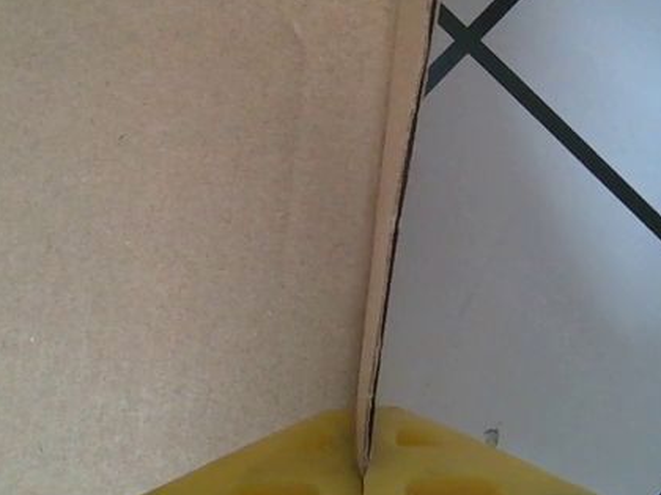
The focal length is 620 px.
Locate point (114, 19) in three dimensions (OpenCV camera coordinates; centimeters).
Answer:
(-4.6, -4.8, 12.9)

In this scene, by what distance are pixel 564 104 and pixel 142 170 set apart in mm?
92

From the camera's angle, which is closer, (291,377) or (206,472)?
(206,472)

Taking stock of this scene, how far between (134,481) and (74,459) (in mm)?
13

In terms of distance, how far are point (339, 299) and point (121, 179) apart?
0.051 meters

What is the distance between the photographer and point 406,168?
0.131 meters

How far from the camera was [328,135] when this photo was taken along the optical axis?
0.427 feet

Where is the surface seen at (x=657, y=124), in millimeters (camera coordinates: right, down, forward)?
(72, -27, 134)

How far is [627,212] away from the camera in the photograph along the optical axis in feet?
0.440

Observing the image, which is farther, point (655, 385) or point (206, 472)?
point (655, 385)

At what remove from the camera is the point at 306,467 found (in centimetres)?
7.4

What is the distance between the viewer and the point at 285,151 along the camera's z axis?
0.130 m

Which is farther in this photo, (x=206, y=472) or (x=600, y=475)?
(x=600, y=475)

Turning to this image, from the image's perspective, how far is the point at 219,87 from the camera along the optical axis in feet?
0.425

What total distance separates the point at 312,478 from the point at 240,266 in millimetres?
64

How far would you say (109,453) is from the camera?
5.08 inches

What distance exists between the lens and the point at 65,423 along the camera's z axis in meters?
0.129
